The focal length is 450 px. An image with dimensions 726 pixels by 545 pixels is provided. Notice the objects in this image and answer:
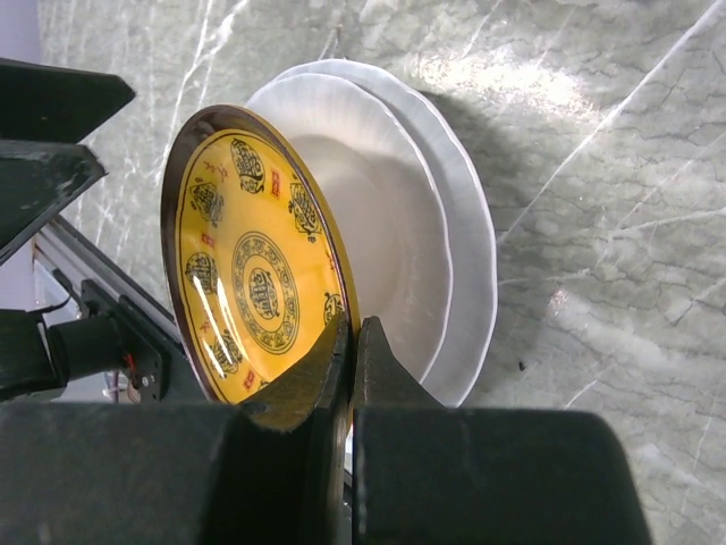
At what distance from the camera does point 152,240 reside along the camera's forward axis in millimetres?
440

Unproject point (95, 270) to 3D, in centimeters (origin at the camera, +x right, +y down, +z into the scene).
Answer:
(-33.5, 0.0, 53.6)

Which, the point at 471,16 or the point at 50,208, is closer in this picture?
the point at 50,208

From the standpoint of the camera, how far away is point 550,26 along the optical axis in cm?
19.0

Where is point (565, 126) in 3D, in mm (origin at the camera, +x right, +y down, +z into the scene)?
(84, -62, 192)

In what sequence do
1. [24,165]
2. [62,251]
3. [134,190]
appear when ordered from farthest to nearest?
[62,251], [134,190], [24,165]

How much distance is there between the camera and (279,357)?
0.648 ft

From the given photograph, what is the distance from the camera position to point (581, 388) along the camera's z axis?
0.20m

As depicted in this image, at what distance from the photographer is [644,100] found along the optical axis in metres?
0.17

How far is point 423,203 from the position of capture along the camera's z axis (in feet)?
0.61

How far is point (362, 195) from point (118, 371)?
438mm

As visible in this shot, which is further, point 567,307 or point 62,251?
point 62,251

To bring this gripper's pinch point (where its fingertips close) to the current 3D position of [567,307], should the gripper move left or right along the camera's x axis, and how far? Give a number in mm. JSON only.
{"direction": "right", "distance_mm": 95}

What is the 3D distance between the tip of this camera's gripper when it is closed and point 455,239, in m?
0.06

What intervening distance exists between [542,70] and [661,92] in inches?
1.90

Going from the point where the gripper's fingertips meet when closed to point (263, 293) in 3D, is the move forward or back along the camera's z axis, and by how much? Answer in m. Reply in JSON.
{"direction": "forward", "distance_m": 0.047}

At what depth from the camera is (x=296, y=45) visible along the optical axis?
283 mm

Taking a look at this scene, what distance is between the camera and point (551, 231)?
0.664 feet

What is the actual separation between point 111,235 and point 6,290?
0.31 meters

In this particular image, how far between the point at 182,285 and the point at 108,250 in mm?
342

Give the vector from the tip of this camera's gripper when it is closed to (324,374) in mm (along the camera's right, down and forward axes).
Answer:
(-4, 3, -56)

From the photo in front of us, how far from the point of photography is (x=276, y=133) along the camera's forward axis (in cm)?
14.6

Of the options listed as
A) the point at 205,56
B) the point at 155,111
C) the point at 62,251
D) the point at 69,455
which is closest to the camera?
the point at 69,455

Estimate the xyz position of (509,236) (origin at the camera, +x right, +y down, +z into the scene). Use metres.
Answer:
(0.067, -0.016, 0.215)

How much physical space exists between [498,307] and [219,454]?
206 millimetres

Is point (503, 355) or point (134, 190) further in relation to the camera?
point (134, 190)
